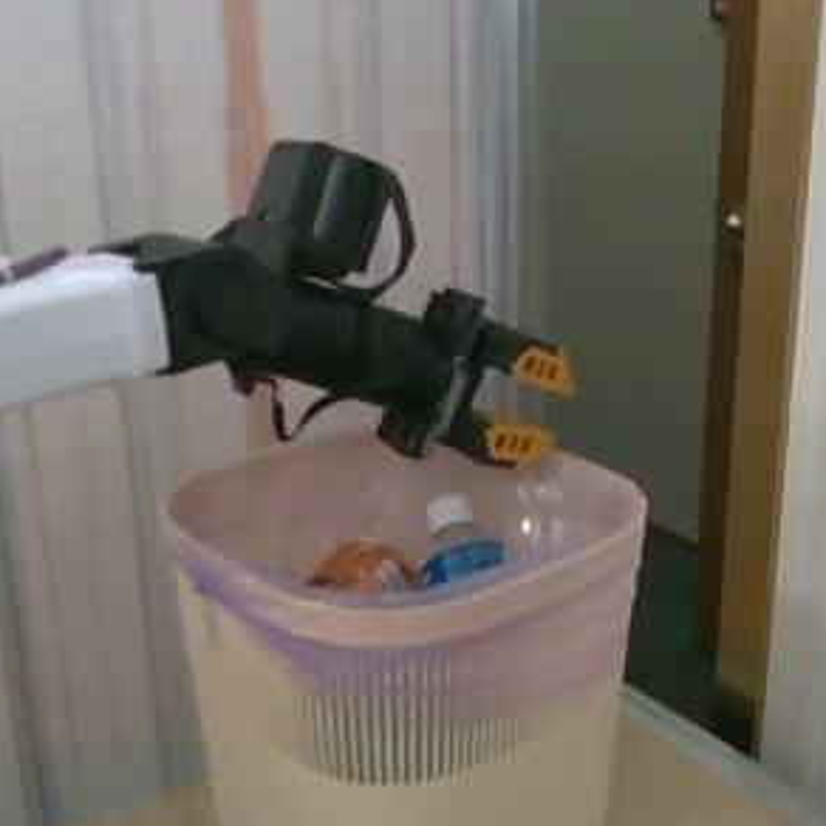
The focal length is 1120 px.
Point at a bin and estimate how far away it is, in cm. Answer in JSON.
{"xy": [405, 751], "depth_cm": 55.6}
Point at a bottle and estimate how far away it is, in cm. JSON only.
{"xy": [462, 550], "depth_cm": 71.9}
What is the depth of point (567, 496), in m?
0.690
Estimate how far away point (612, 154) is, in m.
2.780
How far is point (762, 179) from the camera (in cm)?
85.4
